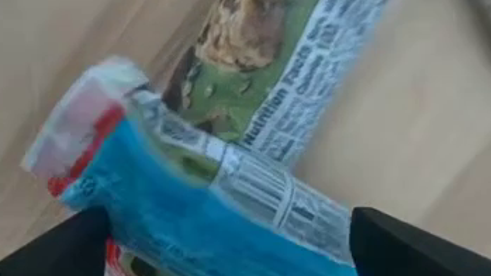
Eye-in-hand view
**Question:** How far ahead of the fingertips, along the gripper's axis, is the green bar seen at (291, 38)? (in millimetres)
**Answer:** about 21 millimetres

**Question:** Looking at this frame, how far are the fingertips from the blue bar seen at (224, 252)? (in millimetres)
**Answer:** about 9 millimetres

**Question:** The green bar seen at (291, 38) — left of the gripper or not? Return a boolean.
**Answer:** false

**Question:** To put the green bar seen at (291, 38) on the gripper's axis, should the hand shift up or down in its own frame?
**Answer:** up

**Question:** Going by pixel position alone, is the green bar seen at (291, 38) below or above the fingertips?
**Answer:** above

